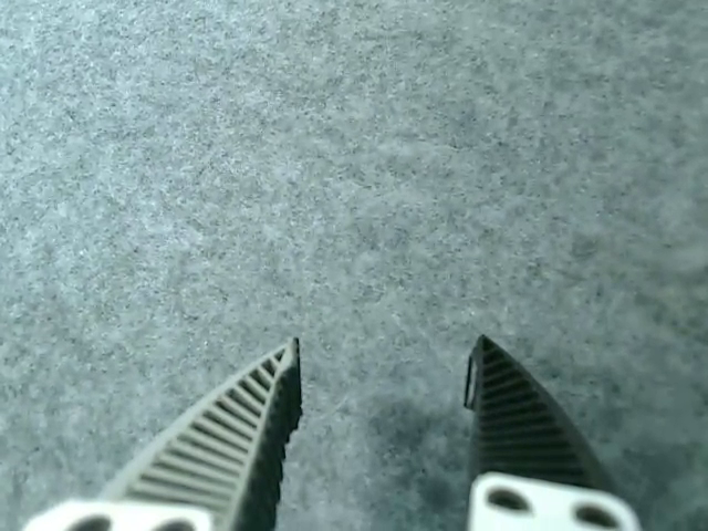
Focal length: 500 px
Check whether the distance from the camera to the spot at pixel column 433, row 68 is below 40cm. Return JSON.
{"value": true}
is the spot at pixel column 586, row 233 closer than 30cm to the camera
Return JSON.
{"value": true}
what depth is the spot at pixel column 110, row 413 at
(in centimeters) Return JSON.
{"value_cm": 16.9}
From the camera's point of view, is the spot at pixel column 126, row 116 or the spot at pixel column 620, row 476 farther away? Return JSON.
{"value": "spot at pixel column 126, row 116"}
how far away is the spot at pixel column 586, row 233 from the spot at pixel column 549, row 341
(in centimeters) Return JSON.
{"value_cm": 4.0}
